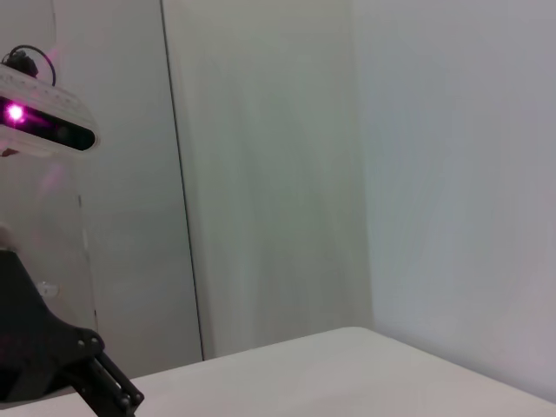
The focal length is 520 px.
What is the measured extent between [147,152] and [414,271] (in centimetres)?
119.8

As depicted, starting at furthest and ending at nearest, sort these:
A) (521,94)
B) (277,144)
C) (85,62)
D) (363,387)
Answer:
(85,62) → (277,144) → (363,387) → (521,94)

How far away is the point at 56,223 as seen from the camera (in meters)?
1.571

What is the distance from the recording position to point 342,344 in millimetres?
735

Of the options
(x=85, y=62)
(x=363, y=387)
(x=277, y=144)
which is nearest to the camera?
(x=363, y=387)

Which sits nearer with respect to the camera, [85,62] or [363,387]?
[363,387]

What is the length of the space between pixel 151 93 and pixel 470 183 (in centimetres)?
129.9

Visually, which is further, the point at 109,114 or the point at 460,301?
the point at 109,114

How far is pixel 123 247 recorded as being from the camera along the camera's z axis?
165.4 centimetres

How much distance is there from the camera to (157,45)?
5.433 ft

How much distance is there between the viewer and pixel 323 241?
1084 mm

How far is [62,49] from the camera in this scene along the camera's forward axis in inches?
60.54

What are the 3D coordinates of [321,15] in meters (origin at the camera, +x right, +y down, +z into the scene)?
(0.070, -0.367, 0.996)

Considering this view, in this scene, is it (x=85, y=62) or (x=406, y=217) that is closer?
(x=406, y=217)

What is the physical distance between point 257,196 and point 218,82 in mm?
337

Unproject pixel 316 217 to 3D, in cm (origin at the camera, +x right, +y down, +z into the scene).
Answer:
(6.9, 1.5, 109.6)

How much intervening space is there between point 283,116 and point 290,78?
0.282 ft

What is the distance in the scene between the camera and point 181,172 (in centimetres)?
172.0

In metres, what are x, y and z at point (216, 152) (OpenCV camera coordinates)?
(-0.188, -0.163, 1.474)

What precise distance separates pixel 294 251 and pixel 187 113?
0.665 m

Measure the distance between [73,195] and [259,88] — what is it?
0.713 metres

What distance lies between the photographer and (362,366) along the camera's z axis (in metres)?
0.652

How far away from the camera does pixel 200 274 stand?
5.639ft
